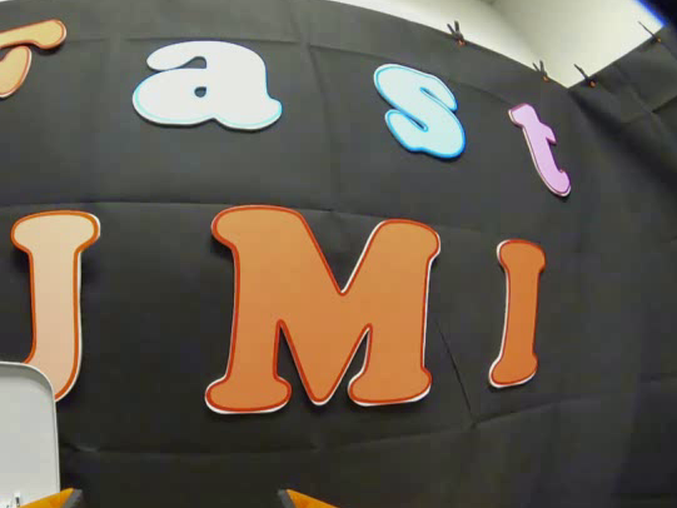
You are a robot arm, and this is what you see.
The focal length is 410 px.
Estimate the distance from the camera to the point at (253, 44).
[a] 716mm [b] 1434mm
[a]

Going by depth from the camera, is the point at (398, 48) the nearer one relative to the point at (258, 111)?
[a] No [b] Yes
[a]

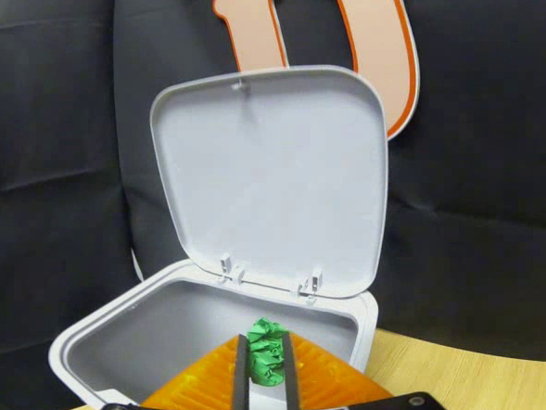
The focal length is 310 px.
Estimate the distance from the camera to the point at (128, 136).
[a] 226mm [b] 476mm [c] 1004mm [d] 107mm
[b]

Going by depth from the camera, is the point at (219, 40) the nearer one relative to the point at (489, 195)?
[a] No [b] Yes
[a]

